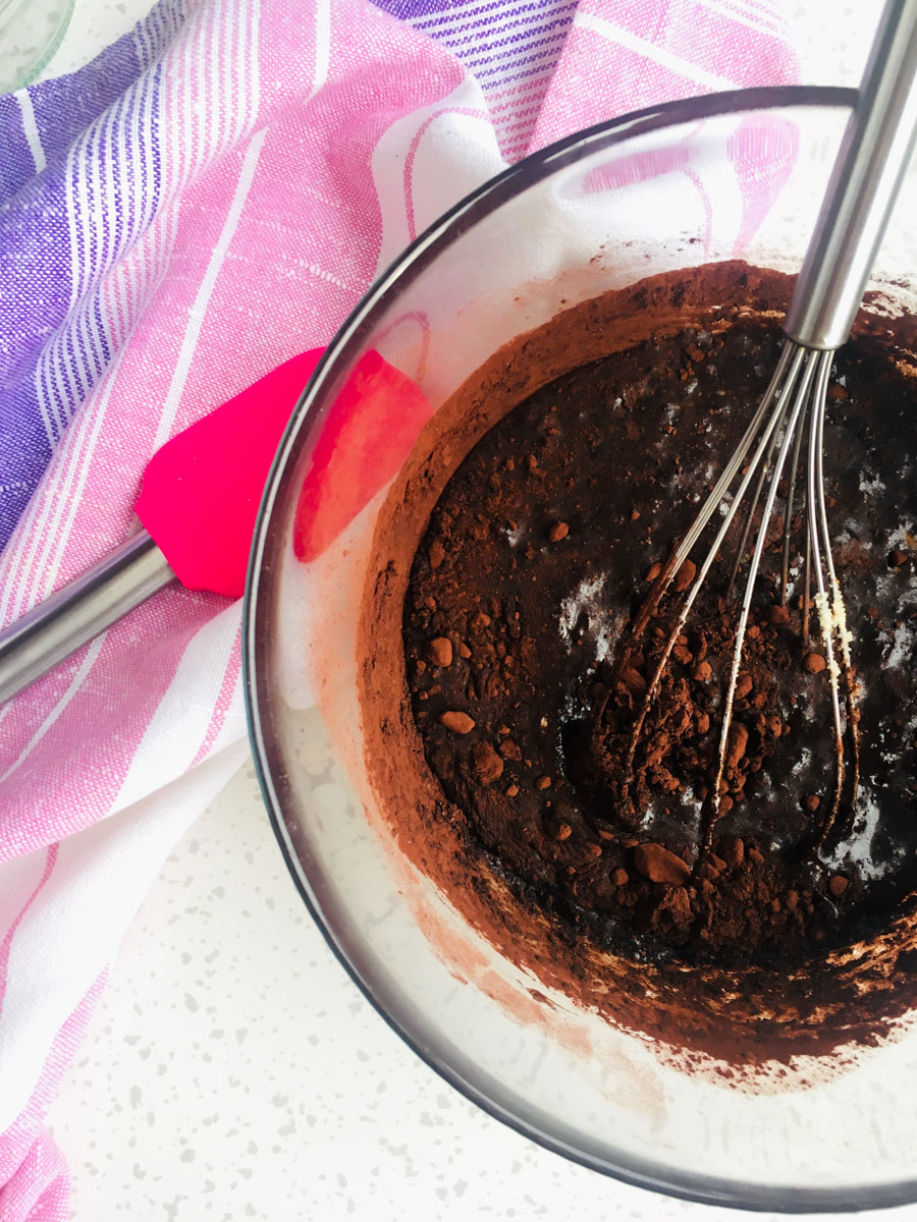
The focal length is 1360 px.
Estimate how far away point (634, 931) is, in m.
0.37
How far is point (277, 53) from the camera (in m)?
0.35
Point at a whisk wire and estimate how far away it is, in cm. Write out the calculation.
Position in the image: (751, 582)
Endpoints: (707, 847), (802, 352)
Apparent size = sqrt((802 - 707)**2 + (847 - 352)**2) = 504 px
True size ~ 12.5 cm
Depth = focal length * true size / apparent size = 1360 * 12.5 / 504 = 33.7 cm
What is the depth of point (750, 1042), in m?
0.36
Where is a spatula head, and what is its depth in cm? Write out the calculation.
Position in the image: (245, 451)
Endpoints: (154, 537), (418, 390)
Apparent size = sqrt((418 - 154)**2 + (537 - 390)**2) = 302 px
True size ~ 7.8 cm
Depth = focal length * true size / apparent size = 1360 * 7.8 / 302 = 35.1 cm
